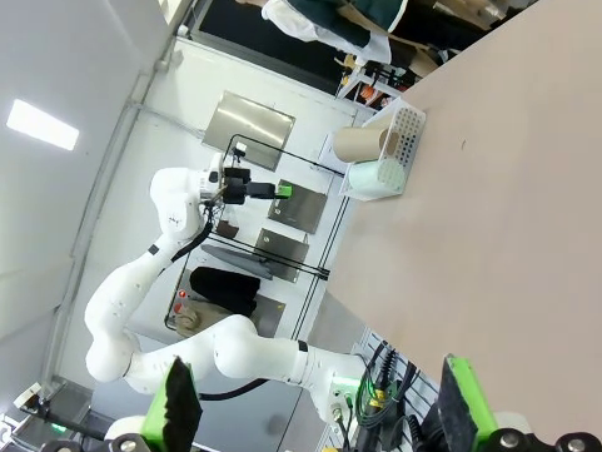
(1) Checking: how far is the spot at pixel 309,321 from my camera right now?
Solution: 446 centimeters
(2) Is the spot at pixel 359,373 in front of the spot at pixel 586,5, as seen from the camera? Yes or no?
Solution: no
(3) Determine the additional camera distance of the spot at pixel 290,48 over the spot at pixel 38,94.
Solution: 211 centimeters
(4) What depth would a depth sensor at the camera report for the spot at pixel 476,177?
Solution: 64 centimeters
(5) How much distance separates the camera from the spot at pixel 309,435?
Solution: 354 centimeters
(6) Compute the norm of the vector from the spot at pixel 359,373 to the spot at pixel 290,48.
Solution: 408 centimeters
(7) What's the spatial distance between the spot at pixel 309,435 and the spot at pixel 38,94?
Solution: 326 centimeters
